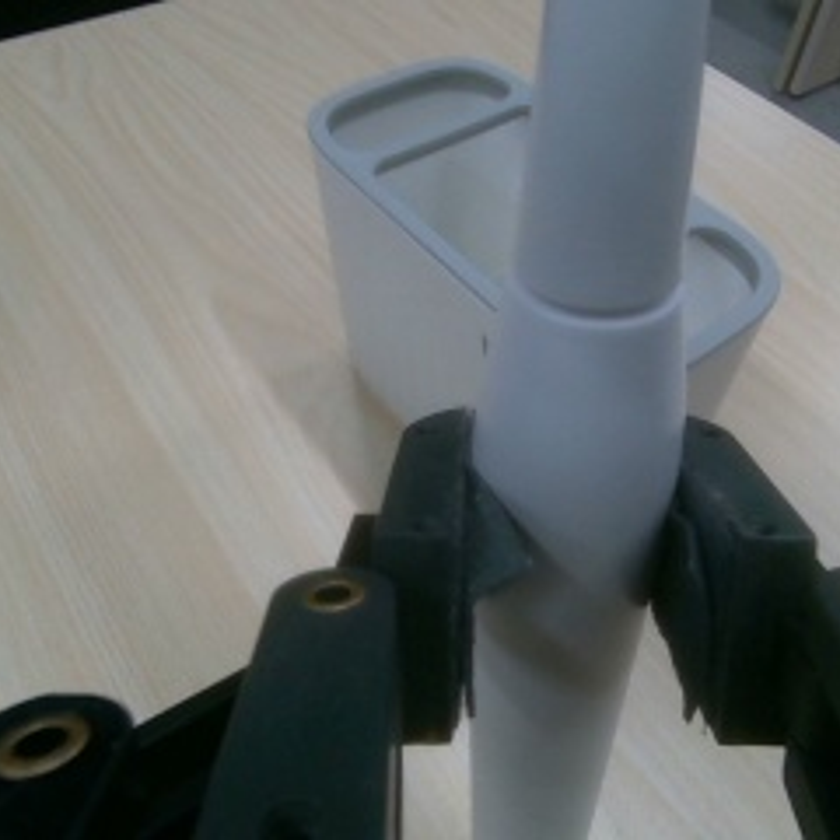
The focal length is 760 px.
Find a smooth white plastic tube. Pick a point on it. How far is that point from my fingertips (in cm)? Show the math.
Where the fingertips would meet: at (548, 478), depth ~ 11.2 cm
Smooth white plastic tube: at (579, 411), depth ~ 8.0 cm
Forward = object depth - fingertip depth = 8.0 - 11.2 = -3.2 cm
Right of the fingertips ~ 0.1 cm
Down from the fingertips ~ -0.9 cm
Straight-line distance = sqrt(forward**2 + right**2 + down**2) = sqrt((-3.2)**2 + 0.1**2 + (-0.9)**2) = 3.3 cm
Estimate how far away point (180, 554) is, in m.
0.272
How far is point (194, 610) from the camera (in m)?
0.261
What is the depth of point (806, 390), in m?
0.333
